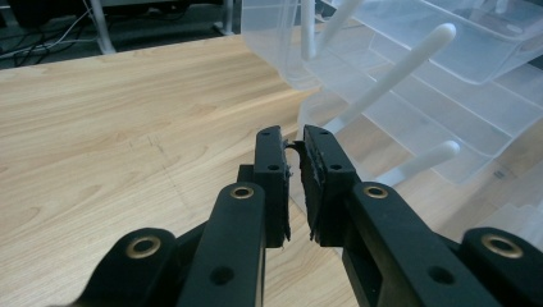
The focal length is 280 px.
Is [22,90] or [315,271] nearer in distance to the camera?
[315,271]

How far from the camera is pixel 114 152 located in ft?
0.99

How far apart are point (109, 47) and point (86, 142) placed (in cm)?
149.5

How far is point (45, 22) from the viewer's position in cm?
159.9

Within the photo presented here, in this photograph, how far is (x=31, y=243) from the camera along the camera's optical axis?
0.23m

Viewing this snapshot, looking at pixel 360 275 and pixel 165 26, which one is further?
pixel 165 26

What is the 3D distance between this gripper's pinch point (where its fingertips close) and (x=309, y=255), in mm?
184

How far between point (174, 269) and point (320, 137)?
6.5 centimetres

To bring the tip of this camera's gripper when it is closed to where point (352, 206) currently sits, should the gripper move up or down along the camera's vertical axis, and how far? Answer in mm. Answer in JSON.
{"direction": "down", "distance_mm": 19}

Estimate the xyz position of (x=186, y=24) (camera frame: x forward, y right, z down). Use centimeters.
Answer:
(192.3, -59.3, -89.6)

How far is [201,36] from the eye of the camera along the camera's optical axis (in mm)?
1848

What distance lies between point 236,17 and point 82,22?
1046 mm

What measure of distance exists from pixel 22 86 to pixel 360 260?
1.483 feet

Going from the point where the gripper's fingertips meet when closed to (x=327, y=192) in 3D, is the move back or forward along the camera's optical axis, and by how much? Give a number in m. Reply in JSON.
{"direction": "back", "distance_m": 0.025}

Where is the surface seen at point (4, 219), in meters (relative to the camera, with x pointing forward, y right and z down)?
(0.238, -0.230, 0.057)

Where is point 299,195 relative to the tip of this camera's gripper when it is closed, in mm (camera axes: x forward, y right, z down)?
(180, 24, 48)

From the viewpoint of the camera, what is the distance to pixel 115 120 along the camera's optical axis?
33.5cm

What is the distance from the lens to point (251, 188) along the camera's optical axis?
7.8 cm

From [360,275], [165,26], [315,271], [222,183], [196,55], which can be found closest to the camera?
[360,275]

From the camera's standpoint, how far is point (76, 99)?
350 millimetres

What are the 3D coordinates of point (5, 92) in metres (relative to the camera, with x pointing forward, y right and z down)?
(0.338, -0.325, -0.074)

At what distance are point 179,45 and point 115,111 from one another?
0.632ft

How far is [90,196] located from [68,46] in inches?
66.50

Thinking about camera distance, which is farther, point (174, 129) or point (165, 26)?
point (165, 26)

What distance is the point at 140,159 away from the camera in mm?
303

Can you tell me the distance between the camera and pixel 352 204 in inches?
2.98

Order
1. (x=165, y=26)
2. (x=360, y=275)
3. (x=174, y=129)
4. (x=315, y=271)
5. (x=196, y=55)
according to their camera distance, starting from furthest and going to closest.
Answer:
(x=165, y=26) > (x=196, y=55) > (x=174, y=129) > (x=315, y=271) > (x=360, y=275)
